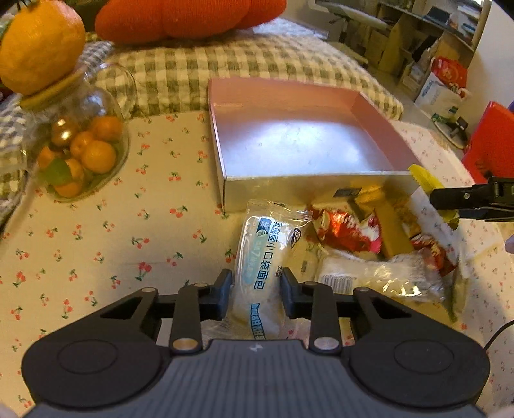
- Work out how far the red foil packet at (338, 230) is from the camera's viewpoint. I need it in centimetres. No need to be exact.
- 20 cm.
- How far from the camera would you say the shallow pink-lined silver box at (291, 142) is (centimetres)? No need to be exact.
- 29 cm.
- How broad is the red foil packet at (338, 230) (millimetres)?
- 34 mm.
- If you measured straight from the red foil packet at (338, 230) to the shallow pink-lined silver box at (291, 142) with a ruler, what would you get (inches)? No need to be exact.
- 6 in.
